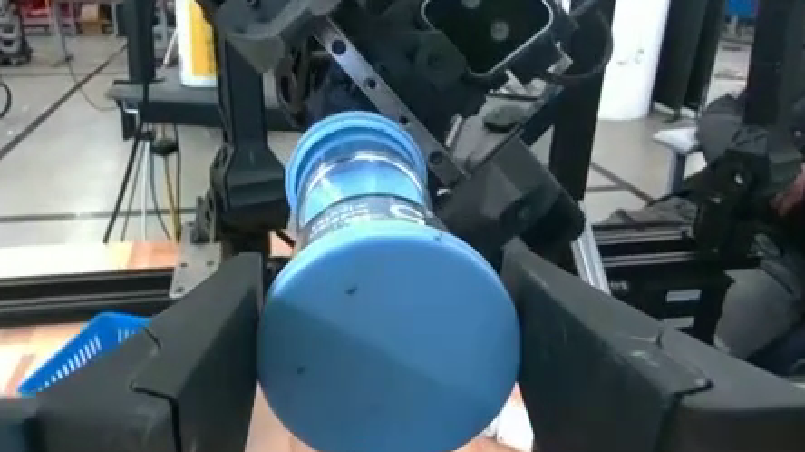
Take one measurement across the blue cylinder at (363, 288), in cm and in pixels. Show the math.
Real span: about 3.7 cm
Opposite edges: (281, 274), (515, 315)
Span in pixels = sqrt((515 - 281)^2 + (315 - 274)^2) = 238 px
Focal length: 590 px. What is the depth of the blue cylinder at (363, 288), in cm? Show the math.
Depth = focal length * real span / span in pixels = 590 * 3.7 / 238 = 9.2 cm
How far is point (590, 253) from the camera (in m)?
0.644
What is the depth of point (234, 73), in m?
0.566
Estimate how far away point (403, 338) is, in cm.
9.2
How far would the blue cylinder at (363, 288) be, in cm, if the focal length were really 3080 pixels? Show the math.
Depth = focal length * real span / span in pixels = 3080 * 3.7 / 238 = 47.9 cm
